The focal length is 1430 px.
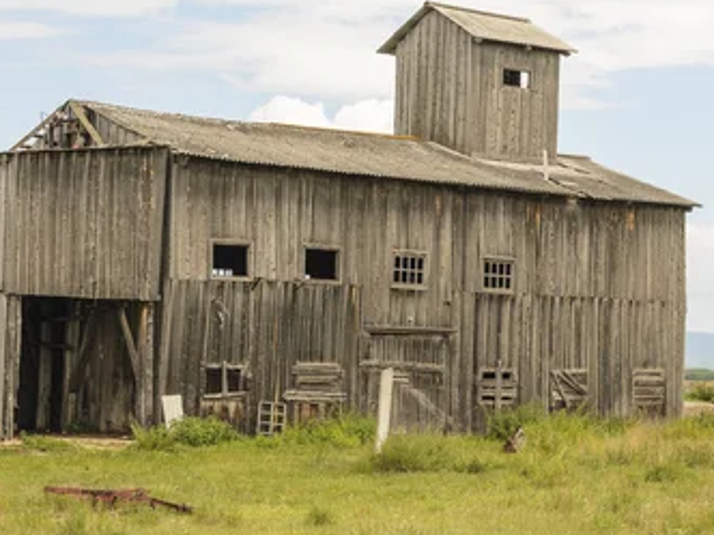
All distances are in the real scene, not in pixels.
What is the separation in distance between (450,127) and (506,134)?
67.6 inches

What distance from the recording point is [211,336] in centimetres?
3284

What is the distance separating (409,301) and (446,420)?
3304mm

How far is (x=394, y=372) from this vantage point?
117 ft

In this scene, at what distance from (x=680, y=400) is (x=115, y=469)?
2135cm

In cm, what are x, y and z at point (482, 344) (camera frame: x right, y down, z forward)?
(333, 205, 3770)

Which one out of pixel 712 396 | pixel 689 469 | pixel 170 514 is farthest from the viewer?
pixel 712 396

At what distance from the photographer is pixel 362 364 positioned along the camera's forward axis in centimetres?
3540

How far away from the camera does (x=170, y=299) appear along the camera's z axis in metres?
32.1

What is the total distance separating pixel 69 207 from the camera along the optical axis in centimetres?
3325

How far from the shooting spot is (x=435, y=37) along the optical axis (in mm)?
44257

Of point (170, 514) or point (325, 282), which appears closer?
point (170, 514)

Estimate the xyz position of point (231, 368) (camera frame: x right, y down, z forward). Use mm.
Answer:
(-2893, 2328, 33117)

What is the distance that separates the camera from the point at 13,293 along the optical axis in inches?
1314

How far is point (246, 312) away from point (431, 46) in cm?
1454

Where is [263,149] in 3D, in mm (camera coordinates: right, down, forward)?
(-2297, -2913, 35221)

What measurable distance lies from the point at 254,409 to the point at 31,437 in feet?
16.7

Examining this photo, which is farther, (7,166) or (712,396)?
(712,396)

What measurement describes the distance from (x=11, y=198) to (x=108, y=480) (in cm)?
1075

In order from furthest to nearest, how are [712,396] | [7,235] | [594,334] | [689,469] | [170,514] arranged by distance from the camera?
[712,396] → [594,334] → [7,235] → [689,469] → [170,514]

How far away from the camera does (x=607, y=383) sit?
40.5 metres

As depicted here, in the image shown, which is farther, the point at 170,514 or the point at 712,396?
the point at 712,396

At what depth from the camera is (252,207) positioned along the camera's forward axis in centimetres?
3359
